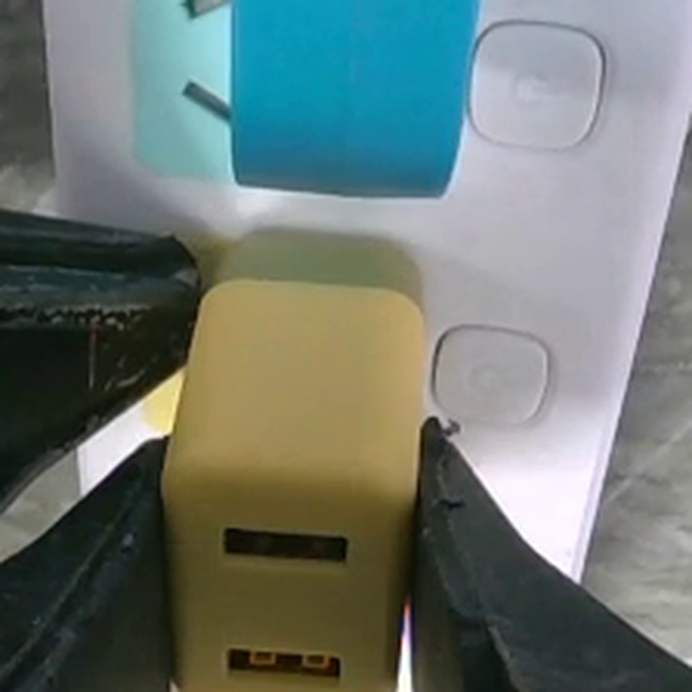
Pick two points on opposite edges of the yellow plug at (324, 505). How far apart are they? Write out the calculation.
Actual size ≈ 2.5 cm
Endpoints: (165, 495), (412, 511)
Size in the image = √((412 - 165)² + (511 - 495)²) = 248 px
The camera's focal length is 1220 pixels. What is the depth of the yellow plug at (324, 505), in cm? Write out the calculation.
Depth = focal length × actual size / size in the image = 1220 × 2.5 / 248 = 12.3 cm
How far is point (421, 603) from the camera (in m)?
0.09
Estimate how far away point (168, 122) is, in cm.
14.9
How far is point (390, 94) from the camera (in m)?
0.11
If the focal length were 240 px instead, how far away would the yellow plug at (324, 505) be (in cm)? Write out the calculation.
Depth = focal length × actual size / size in the image = 240 × 2.5 / 248 = 2.4 cm
